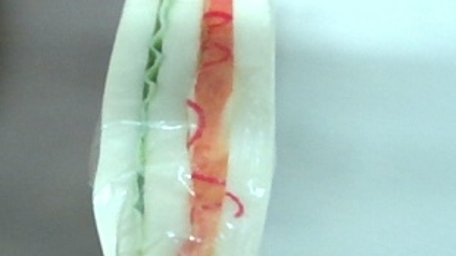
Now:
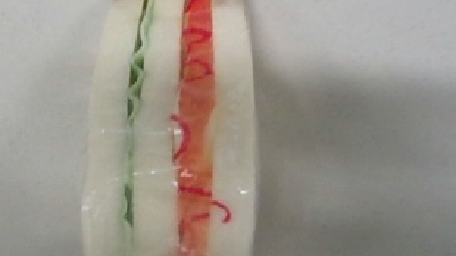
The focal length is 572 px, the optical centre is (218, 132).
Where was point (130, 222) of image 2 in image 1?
moved
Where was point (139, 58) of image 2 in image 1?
moved
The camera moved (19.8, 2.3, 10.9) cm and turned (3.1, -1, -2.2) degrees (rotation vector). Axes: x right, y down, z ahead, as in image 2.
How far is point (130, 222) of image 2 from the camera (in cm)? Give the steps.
Match in image 1: it moved, so can't triangulate
Depth ~ 14.8 cm
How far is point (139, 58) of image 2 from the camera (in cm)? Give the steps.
Match in image 1: it moved, so can't triangulate
Depth ~ 16.5 cm
